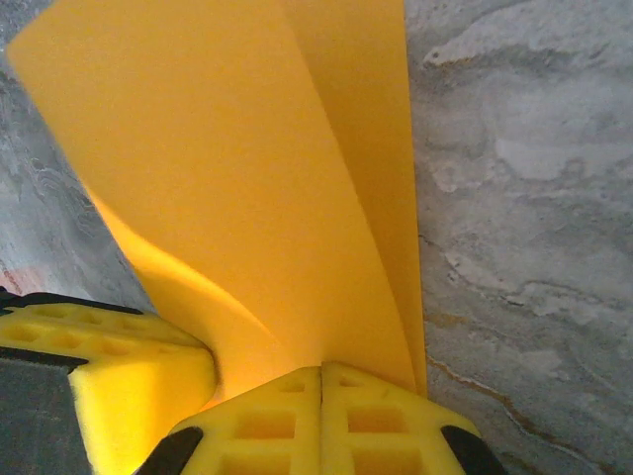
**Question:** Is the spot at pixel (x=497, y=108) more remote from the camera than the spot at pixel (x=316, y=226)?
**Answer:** No.

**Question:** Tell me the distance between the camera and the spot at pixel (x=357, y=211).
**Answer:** 8.0 centimeters.

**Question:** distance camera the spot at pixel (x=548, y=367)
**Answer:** 6.4 centimeters.

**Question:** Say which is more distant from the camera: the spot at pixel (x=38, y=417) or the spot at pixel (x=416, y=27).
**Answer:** The spot at pixel (x=38, y=417).

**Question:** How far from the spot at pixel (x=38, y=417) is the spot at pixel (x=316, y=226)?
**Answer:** 8.1 centimeters.

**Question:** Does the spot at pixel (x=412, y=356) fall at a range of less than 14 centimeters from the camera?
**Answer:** Yes.

